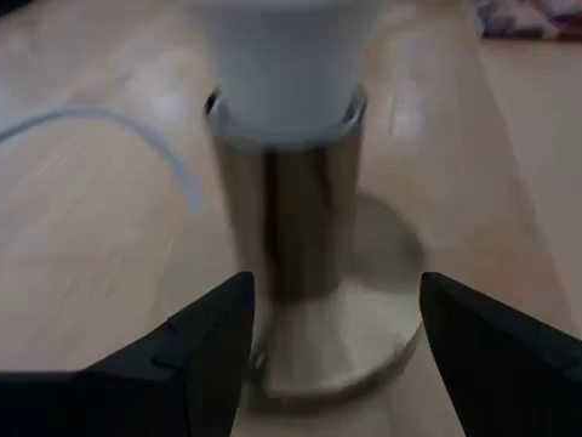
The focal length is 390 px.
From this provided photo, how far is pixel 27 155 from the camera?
0.778 feet

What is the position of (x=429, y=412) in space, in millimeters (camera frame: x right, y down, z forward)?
(45, 62, 124)

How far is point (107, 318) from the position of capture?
15.5 cm

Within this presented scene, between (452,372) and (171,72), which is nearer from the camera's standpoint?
(452,372)

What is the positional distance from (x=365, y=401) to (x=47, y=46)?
40.6cm

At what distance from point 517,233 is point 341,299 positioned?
0.09 metres

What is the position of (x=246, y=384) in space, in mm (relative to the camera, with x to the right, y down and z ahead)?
(-15, 55, 131)

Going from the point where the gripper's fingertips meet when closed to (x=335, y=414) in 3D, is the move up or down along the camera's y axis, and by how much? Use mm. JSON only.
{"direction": "down", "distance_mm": 43}

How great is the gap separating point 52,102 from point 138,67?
0.235ft

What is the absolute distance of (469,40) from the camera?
1.114 feet

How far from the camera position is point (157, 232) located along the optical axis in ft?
0.61

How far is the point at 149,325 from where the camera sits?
15.1 centimetres

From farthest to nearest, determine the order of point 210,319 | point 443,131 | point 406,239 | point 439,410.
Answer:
point 443,131, point 406,239, point 439,410, point 210,319

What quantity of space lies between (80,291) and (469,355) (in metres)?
0.15

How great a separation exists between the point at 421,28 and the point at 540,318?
0.31 metres

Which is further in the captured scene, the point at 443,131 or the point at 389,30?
the point at 389,30

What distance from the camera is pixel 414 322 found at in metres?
0.14

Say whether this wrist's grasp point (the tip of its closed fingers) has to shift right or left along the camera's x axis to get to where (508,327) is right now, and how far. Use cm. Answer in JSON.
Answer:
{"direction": "right", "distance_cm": 2.7}

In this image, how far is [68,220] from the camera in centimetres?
19.6

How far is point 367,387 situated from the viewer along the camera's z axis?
130 mm

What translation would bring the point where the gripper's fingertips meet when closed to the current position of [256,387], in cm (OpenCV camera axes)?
(-2.5, 3.6, 2.1)

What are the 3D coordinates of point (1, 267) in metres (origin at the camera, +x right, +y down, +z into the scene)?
(-0.128, 0.022, 0.176)

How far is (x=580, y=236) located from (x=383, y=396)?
121mm

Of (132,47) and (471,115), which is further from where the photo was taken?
(132,47)

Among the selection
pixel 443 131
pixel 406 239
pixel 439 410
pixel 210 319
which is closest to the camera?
pixel 210 319

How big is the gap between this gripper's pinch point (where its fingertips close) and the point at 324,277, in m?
0.03

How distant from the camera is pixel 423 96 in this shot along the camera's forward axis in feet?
0.88
